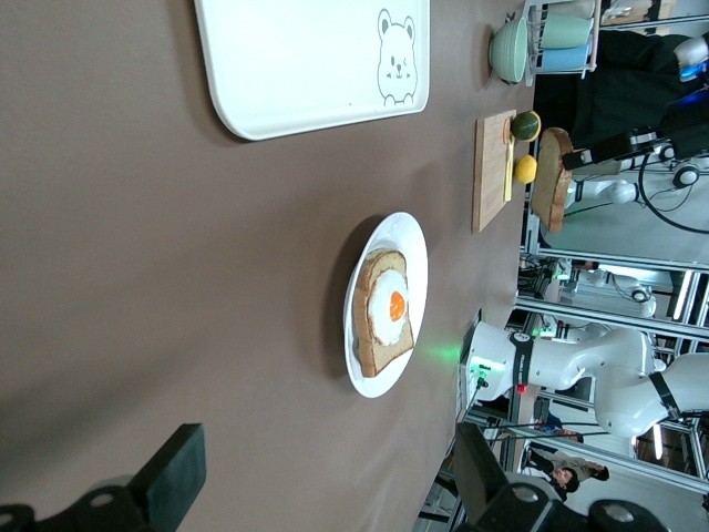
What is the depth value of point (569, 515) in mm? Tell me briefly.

Somewhere near 103 mm.

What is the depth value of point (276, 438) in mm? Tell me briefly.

Somewhere near 399 mm.

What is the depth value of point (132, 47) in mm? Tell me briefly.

Somewhere near 231 mm.

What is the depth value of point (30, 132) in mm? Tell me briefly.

Somewhere near 196 mm.

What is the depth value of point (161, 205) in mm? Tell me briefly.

Somewhere near 260 mm.

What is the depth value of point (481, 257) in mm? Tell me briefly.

Somewhere near 1044 mm.

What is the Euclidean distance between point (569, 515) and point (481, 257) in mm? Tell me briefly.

It comes to 978 mm.

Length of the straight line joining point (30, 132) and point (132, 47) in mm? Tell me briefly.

They're about 73 mm apart.

